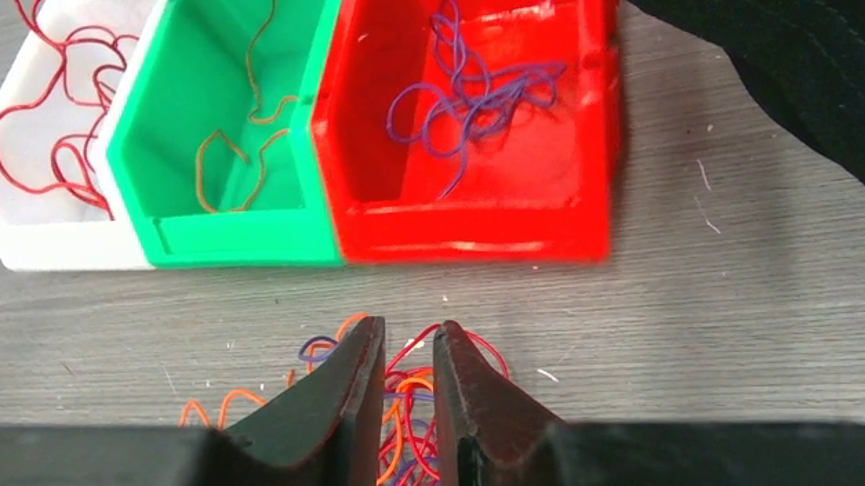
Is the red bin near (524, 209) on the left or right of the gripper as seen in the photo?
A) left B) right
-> B
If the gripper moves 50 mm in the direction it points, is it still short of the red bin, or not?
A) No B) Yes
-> B
